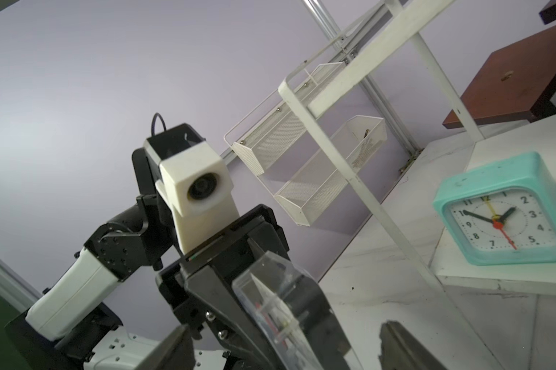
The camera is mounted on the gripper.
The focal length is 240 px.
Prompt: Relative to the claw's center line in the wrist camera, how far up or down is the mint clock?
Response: Up: 0.8 centimetres

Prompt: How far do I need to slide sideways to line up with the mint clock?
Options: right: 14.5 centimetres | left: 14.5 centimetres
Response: right: 14.5 centimetres

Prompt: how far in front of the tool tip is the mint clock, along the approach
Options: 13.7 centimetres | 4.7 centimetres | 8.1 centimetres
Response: 8.1 centimetres

